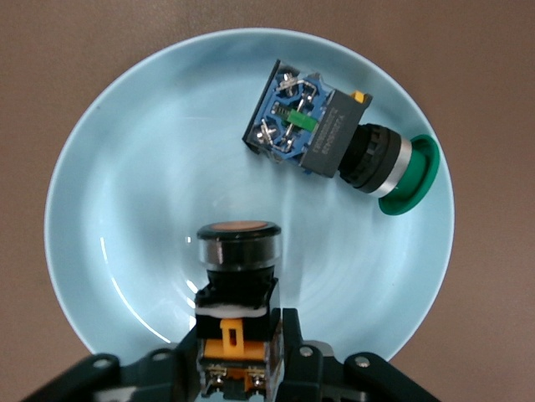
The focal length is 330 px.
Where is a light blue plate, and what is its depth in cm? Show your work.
Position in the image: (155, 165)
Opposite edges: (48, 197), (452, 193)
Span in pixels = √((452 − 48)² + (197 − 193)²) = 404 px
Real span ≈ 17.6 cm
Depth = focal length × real span ÷ span in pixels = 330 × 17.6 ÷ 404 = 14.4 cm
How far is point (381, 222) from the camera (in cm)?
17.0
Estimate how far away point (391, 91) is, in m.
0.14
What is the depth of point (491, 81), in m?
0.16
